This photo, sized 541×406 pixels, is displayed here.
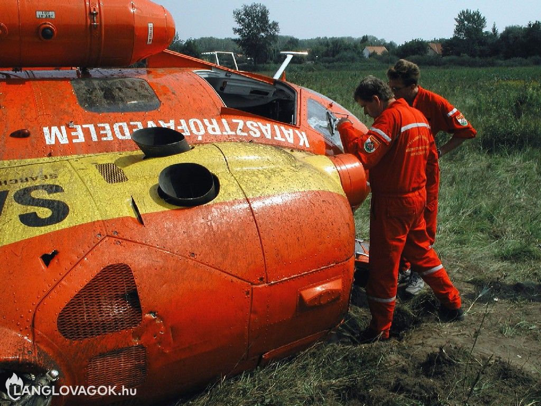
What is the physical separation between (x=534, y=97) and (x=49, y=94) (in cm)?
1323

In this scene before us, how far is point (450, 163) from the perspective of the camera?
895cm

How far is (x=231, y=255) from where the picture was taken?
9.14 feet

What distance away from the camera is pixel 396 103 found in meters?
3.87

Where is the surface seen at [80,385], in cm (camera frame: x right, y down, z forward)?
(-92, 88, 252)

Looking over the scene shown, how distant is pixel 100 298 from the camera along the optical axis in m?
2.49

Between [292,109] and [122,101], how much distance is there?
1.75 m

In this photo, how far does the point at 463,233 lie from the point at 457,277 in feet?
3.73

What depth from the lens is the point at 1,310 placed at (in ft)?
7.52

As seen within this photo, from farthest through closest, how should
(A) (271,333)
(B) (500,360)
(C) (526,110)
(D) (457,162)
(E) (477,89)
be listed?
(E) (477,89) > (C) (526,110) > (D) (457,162) > (B) (500,360) > (A) (271,333)

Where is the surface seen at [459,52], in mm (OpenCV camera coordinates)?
(22078, -17570, 61062)

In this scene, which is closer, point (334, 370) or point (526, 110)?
point (334, 370)

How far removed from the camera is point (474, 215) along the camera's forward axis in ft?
21.6

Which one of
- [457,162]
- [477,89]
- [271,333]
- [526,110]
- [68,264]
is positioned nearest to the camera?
[68,264]

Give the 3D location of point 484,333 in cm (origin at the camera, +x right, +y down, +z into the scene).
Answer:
(169, 103, 411)

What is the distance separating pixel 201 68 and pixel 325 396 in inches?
124

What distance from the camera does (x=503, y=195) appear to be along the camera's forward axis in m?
7.16

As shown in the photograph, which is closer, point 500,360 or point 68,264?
point 68,264

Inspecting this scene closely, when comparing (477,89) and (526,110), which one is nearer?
(526,110)

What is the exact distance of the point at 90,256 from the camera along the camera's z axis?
8.16 feet

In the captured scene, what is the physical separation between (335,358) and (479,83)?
66.9 ft

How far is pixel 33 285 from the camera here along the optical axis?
237 cm

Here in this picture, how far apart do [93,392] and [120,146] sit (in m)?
1.50
